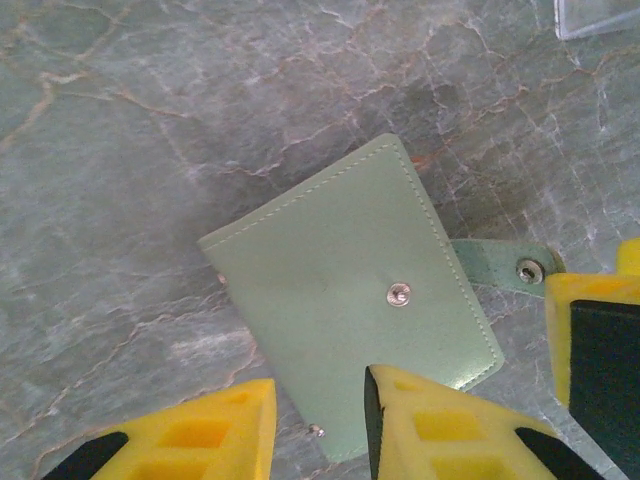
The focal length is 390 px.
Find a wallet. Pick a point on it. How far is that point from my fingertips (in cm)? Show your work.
Where the fingertips would meet: pixel (320, 386), depth: about 9.4 cm
Wallet: pixel (343, 272), depth: about 13.9 cm
Forward = object depth - fingertip depth = 13.9 - 9.4 = 4.5 cm
Right of the fingertips: about 0.9 cm
Down from the fingertips: about -2.4 cm
Total distance = sqrt(forward^2 + right^2 + down^2) = sqrt(4.5^2 + 0.9^2 + (-2.4)^2) = 5.2 cm
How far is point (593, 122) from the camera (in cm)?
16.6
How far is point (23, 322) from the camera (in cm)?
14.4
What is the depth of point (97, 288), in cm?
14.6
